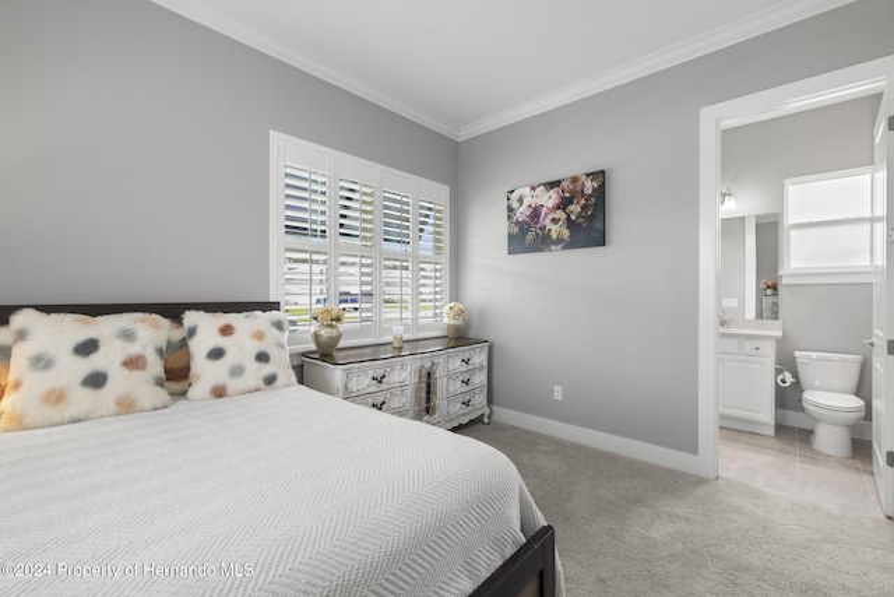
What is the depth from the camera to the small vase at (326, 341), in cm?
263.1
